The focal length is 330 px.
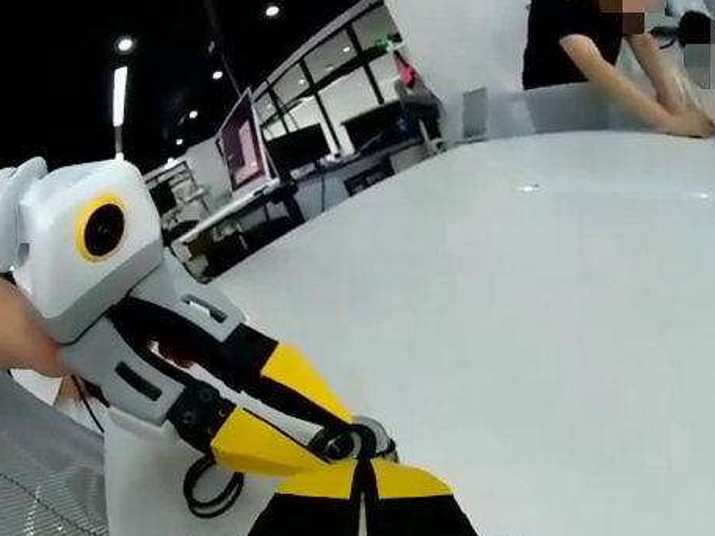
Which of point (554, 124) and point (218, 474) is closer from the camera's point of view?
point (218, 474)

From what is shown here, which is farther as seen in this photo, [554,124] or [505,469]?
[554,124]

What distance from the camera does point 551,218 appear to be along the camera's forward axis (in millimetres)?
276

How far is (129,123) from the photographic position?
2.969m

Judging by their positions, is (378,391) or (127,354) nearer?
(127,354)

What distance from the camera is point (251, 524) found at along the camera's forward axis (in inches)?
4.72

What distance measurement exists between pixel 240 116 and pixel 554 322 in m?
0.838

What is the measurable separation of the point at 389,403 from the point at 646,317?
0.155 metres

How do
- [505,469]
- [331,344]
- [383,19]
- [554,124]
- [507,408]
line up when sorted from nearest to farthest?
[505,469]
[507,408]
[331,344]
[554,124]
[383,19]

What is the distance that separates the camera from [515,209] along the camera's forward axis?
0.328m

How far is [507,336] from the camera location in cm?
17.3

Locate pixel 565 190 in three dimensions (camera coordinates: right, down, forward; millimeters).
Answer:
(236, -93, 321)

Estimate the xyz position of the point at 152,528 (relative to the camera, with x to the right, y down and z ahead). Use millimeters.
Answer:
(-126, 153, 124)

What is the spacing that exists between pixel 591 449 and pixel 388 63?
11.985 feet

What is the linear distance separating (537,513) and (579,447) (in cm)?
3.3

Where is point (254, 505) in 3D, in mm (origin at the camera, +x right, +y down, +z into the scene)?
(-53, 118, 130)

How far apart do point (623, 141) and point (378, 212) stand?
1.543 feet

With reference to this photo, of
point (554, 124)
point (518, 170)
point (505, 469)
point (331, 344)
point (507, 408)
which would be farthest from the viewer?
point (554, 124)

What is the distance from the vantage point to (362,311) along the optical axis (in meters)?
0.263

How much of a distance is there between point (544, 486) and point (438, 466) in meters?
0.047

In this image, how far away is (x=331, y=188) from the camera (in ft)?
6.826

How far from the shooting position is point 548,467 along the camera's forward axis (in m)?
0.097

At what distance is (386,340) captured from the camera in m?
0.215
